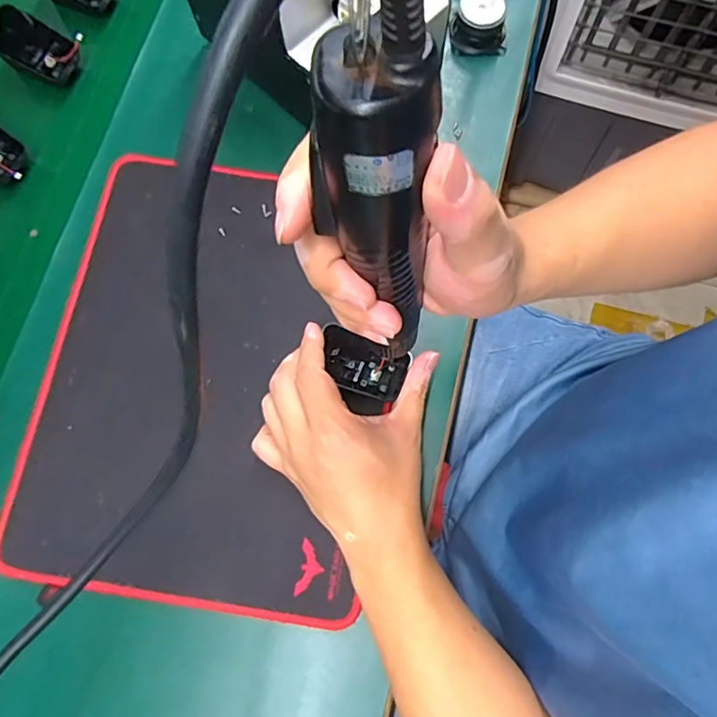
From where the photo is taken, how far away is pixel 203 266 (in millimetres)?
443

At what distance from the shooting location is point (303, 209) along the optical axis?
20.6 centimetres

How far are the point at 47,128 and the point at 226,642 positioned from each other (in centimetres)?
45.5

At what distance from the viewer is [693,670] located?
8.43 inches

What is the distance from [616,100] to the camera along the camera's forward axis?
840 mm

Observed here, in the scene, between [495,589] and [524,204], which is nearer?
[495,589]

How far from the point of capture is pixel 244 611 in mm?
387

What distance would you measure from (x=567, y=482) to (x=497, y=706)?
0.464ft

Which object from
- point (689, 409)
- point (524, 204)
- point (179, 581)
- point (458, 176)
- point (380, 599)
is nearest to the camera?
point (458, 176)

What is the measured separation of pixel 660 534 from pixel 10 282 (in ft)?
1.659

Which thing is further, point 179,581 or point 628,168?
point 179,581

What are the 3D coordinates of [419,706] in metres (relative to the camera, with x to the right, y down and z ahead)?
(0.037, 0.211, 0.325)

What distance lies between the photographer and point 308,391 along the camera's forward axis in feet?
1.158

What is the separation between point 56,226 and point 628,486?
1.559 feet

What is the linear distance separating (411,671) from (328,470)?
0.437ft

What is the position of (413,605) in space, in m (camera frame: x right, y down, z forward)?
(0.035, 0.155, 0.335)

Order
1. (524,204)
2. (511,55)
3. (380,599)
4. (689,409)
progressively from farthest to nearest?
1. (524,204)
2. (511,55)
3. (380,599)
4. (689,409)

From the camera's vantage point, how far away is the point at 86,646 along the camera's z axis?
38.5 cm

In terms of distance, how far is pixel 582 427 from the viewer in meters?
0.372

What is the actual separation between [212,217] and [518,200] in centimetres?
89.0

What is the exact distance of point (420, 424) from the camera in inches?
14.66

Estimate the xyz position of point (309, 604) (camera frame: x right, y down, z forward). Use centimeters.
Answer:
(-3.4, 17.4, 38.4)
